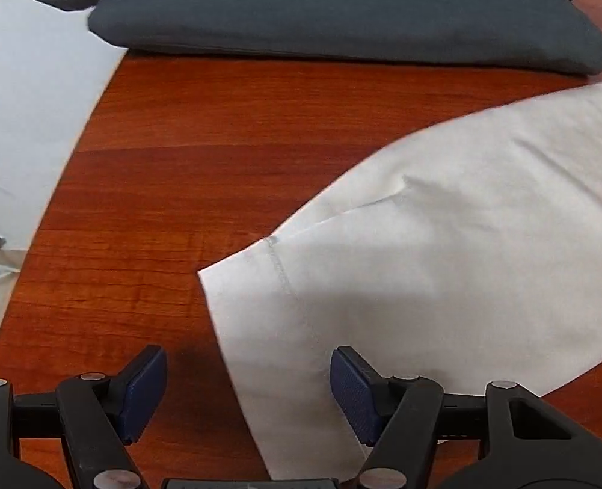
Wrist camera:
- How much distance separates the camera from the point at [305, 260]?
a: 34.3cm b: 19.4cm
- b: 19.4cm
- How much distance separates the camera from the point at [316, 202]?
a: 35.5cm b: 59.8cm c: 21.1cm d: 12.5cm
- c: 21.1cm
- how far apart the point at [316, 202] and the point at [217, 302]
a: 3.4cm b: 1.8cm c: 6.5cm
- c: 6.5cm
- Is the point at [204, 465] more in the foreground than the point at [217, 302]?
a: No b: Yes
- b: Yes
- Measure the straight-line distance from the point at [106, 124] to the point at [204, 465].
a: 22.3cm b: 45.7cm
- a: 22.3cm
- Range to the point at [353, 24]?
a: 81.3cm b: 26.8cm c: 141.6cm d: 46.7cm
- b: 26.8cm
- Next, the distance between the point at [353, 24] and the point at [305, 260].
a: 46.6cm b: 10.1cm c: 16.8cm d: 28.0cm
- c: 16.8cm
